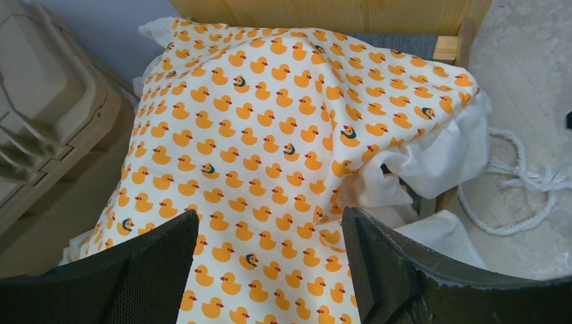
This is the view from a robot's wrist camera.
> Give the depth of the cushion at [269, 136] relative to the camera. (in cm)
It's about 26.5 cm away.
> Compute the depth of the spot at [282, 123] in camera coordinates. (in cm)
Depth: 26.0 cm.
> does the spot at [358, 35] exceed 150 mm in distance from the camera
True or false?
True.
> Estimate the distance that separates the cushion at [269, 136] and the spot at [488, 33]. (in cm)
Roughly 35.0 cm.
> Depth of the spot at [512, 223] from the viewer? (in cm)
Roughly 32.0 cm from the viewpoint.
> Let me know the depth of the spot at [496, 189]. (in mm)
I'd estimate 335 mm.
